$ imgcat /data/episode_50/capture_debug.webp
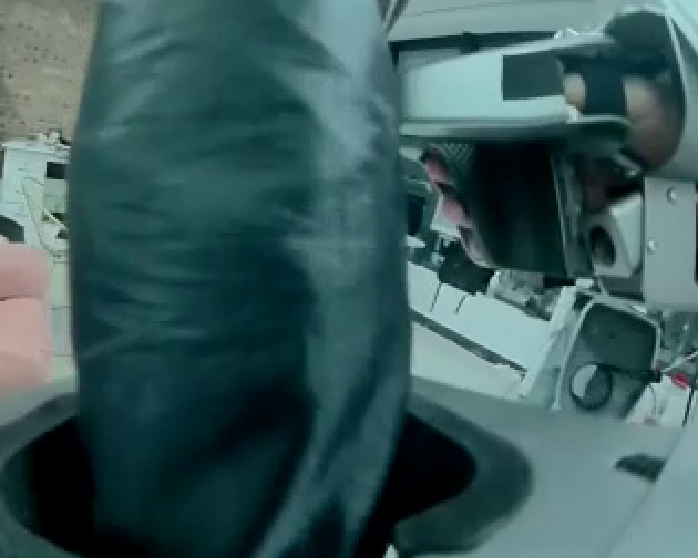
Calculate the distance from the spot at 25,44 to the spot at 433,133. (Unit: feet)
About 11.1 ft apart.
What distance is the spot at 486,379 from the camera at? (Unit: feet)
Somewhere near 7.7 ft.
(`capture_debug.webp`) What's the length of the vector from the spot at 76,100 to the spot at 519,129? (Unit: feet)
My estimate is 10.9 ft.
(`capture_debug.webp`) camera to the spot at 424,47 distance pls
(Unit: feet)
Roughly 9.9 ft.
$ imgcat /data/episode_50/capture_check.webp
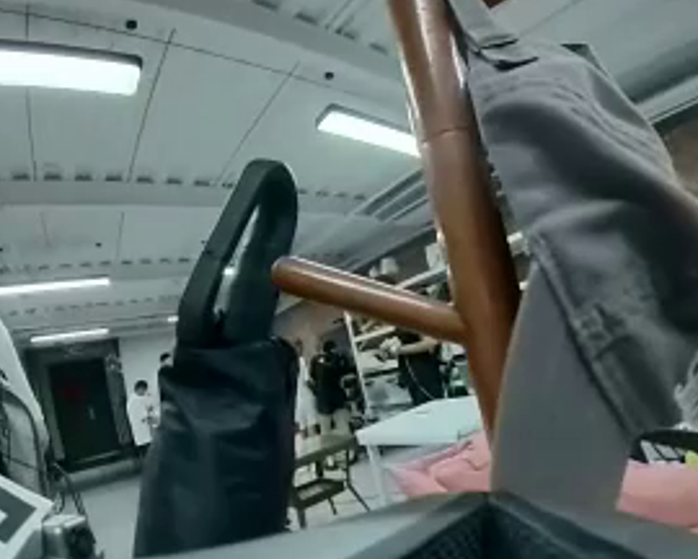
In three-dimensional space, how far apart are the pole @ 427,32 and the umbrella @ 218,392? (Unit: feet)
Looks like 0.6 ft.
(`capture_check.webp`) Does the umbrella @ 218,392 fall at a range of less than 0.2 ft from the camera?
No.
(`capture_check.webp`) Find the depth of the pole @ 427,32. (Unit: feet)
I'd estimate 0.6 ft.
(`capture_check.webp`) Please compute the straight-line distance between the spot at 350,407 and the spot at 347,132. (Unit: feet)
The distance is about 10.4 ft.
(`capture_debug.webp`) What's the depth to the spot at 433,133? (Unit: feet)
Somewhere near 0.4 ft.
